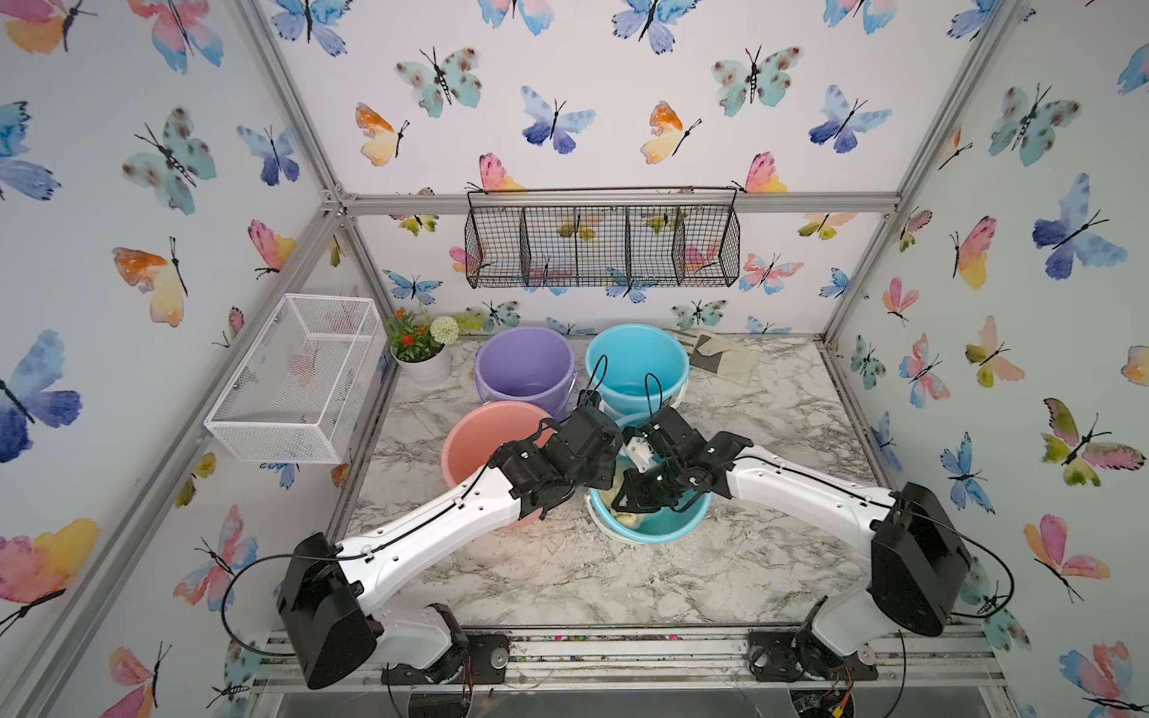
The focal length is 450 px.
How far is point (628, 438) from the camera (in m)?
0.774
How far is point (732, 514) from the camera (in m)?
0.921
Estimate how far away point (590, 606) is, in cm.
81.3
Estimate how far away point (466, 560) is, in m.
0.863
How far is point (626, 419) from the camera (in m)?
0.781
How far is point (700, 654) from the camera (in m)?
0.767
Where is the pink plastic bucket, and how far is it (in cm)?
(467, 437), 83.7 cm
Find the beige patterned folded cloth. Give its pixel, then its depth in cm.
(711, 353), 119.8 cm
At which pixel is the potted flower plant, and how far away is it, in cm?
(421, 348), 102.1 cm
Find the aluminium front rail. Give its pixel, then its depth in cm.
(533, 655), 76.4 cm
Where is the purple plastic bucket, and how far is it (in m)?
(531, 361), 0.952 m
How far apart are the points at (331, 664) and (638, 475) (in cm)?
46.2
